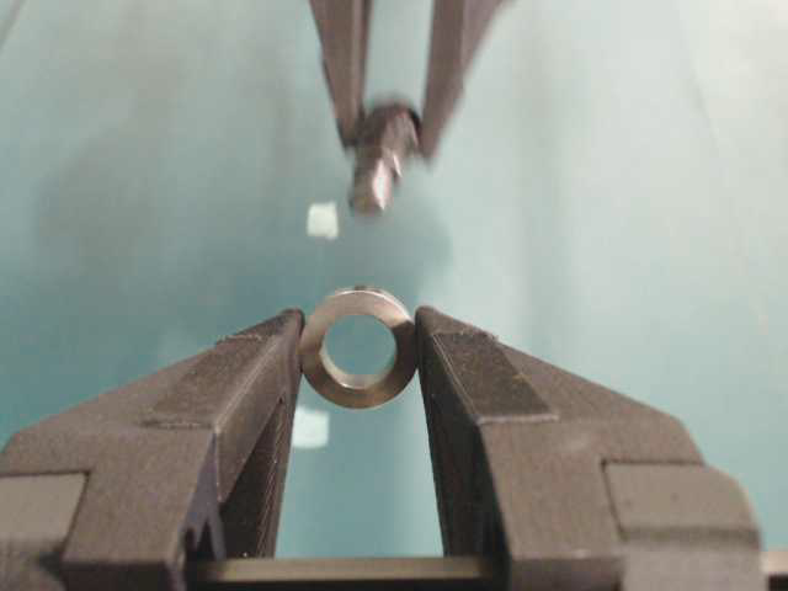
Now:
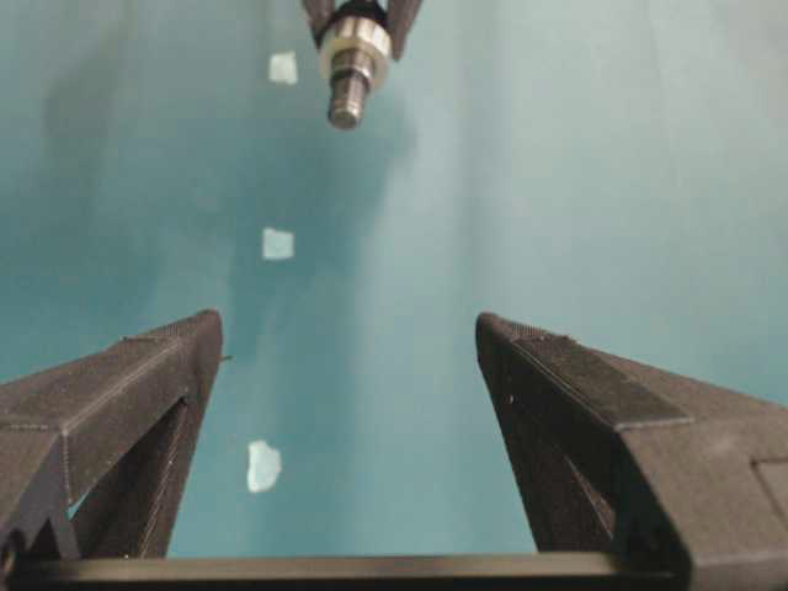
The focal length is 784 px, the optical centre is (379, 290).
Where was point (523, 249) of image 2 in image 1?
hidden
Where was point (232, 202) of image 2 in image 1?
hidden
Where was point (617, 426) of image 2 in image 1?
on the gripper
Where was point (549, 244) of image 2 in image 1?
hidden
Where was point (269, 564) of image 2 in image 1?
on the gripper
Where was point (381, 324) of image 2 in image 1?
[418, 525]
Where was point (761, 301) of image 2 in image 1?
out of view
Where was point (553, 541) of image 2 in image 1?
on the gripper
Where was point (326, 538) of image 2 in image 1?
out of view
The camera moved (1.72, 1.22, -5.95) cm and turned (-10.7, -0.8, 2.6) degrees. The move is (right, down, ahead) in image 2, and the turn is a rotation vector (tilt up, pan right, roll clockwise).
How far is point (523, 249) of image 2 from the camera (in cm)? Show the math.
Match in image 1: hidden, so can't triangulate
Depth ≈ 33.3 cm
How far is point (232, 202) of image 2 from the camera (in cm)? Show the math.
Match in image 1: hidden, so can't triangulate
Depth ≈ 32.3 cm
